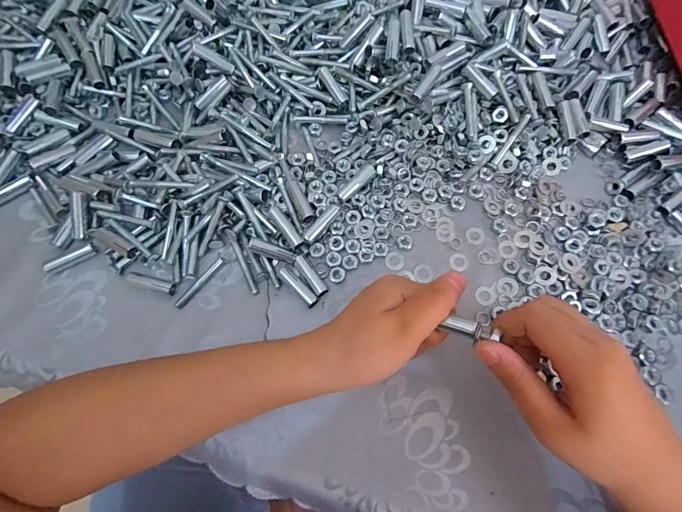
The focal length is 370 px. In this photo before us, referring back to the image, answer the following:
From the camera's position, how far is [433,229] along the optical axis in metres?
0.327

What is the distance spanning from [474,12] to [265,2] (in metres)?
0.207

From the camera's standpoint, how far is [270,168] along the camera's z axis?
0.341 meters

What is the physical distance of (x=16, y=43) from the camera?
14.75 inches

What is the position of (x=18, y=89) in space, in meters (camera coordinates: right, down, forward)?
(-0.308, -0.159, 0.356)

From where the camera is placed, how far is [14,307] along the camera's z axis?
12.00 inches

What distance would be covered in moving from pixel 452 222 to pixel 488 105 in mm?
124

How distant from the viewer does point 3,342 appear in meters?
0.294

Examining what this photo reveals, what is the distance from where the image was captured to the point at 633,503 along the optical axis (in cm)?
19.0

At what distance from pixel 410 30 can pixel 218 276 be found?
282 millimetres

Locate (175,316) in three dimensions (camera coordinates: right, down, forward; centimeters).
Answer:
(-13.3, 4.9, 30.0)

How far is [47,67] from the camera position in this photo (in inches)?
14.33

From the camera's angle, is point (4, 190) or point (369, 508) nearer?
point (369, 508)

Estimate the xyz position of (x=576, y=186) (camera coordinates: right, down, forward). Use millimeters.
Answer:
(215, -63, 340)

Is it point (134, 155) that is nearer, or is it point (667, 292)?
point (667, 292)

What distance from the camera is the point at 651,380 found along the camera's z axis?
0.912 ft

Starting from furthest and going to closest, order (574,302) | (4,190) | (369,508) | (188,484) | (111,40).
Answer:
(188,484) > (111,40) > (4,190) > (574,302) > (369,508)

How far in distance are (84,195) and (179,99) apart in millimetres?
134

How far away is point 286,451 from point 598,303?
0.264 metres

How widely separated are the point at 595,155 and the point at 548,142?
4.7 cm

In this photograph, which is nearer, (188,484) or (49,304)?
(49,304)

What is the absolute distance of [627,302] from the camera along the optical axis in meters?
0.295

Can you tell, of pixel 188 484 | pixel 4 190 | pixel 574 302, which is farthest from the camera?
pixel 188 484
